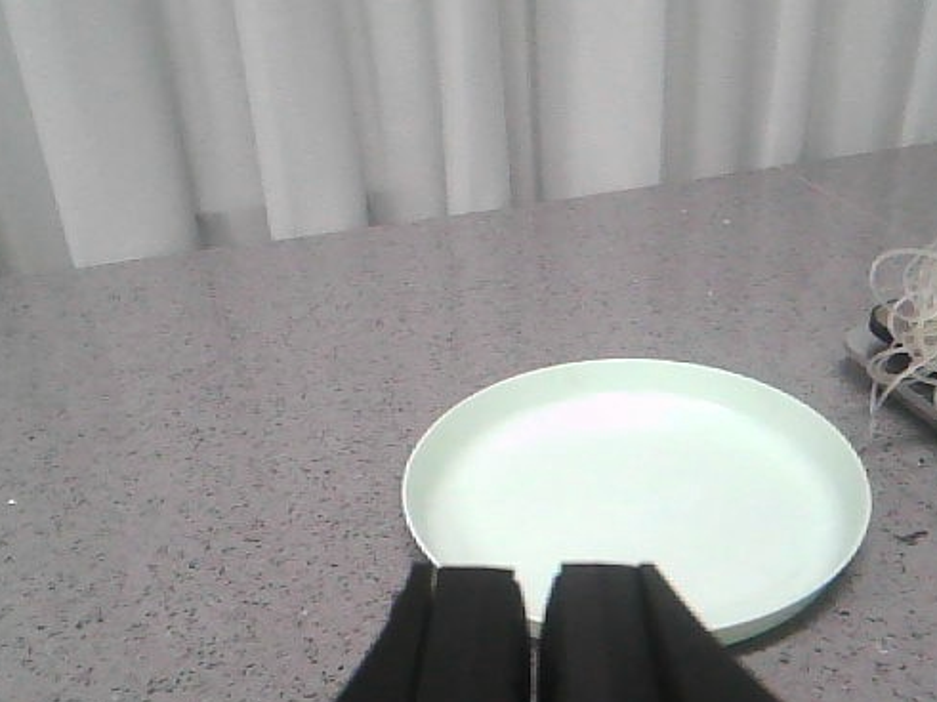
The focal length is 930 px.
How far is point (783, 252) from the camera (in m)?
0.61
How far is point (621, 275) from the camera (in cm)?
59.1
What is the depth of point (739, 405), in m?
0.43
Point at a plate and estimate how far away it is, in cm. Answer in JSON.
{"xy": [686, 468], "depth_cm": 40.2}
